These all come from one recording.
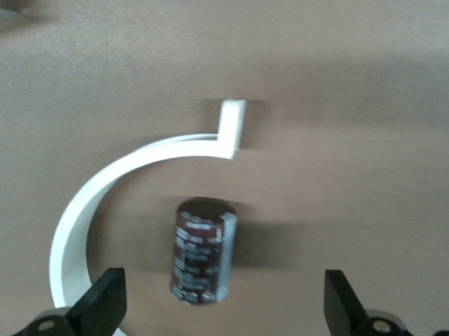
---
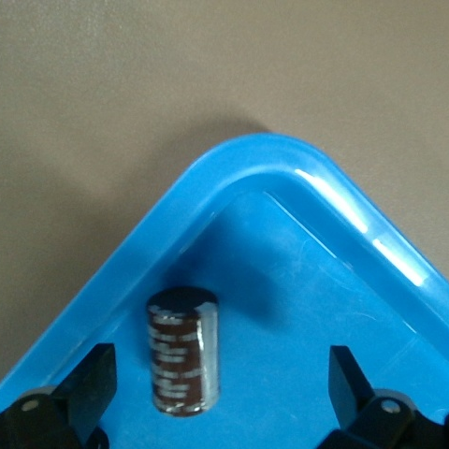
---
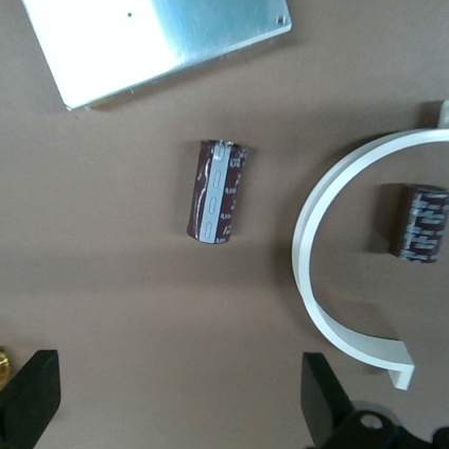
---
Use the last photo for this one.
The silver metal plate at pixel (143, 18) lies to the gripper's left.
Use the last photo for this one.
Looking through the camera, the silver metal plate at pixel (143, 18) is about 8 inches away.
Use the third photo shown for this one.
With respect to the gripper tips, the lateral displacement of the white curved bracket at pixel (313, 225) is 3 inches right.
